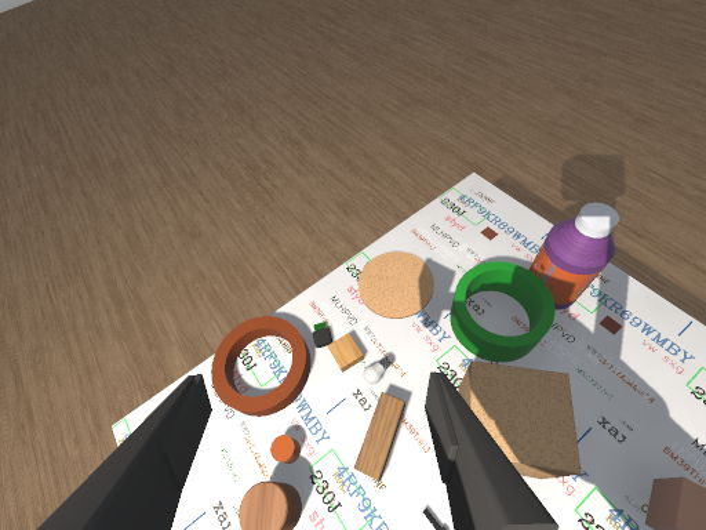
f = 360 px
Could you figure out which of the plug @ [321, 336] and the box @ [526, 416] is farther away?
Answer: The plug
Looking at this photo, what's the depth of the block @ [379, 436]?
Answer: 0.339 m
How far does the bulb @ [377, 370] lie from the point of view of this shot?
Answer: 0.381 m
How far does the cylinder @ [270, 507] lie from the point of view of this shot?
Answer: 0.298 m
